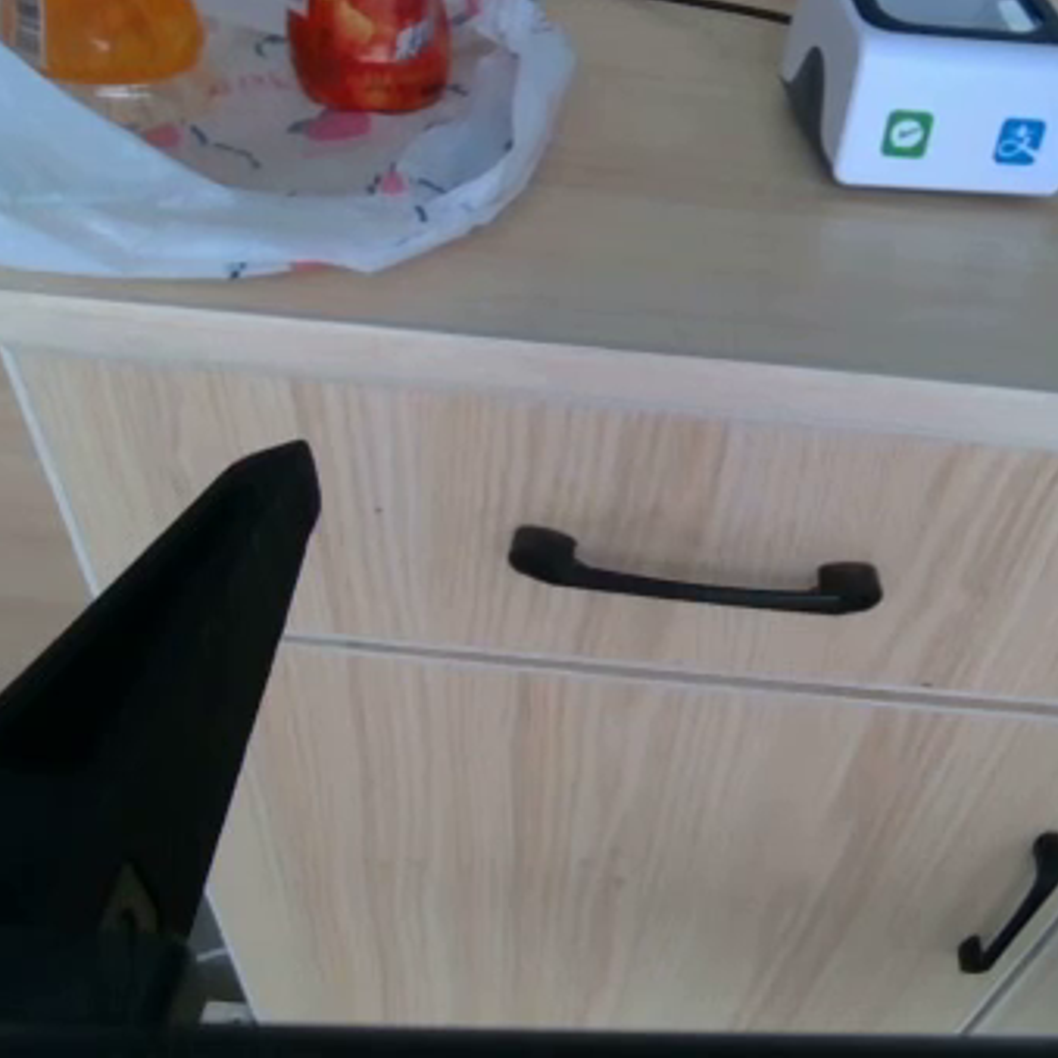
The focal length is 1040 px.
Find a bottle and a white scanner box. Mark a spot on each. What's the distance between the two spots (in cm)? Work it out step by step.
Bottle: pixel (372, 29), depth ≈ 38.8 cm
White scanner box: pixel (940, 70), depth ≈ 37.4 cm
Difference across the image ≈ 21.2 cm
Depth difference = 38.8 - 37.4 = 1.4 cm
Distance = sqrt(difference across the image^2 + depth difference^2) = sqrt(21.2^2 + 1.4^2) = 21.2 cm
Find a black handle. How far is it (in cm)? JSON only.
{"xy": [844, 594], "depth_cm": 35.6}
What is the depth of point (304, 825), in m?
0.491
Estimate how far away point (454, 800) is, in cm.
47.1
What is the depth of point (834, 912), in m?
0.526
